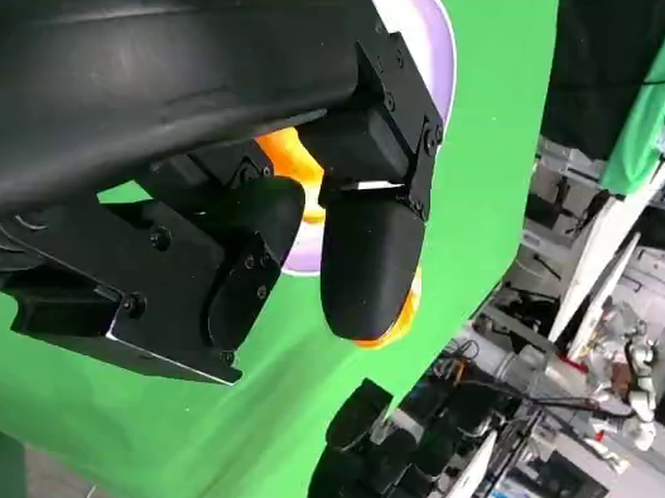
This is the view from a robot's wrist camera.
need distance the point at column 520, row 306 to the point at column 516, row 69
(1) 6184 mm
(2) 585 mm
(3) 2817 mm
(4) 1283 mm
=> (3)
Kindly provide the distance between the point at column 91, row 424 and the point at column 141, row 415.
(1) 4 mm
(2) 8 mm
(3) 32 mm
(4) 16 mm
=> (3)
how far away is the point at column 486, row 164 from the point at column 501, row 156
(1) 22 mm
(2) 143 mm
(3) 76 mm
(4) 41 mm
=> (4)
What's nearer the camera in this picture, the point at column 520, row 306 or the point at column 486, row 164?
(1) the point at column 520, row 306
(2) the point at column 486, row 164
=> (2)
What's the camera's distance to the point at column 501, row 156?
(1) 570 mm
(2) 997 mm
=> (1)
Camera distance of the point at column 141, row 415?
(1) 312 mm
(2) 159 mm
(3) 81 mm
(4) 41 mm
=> (1)
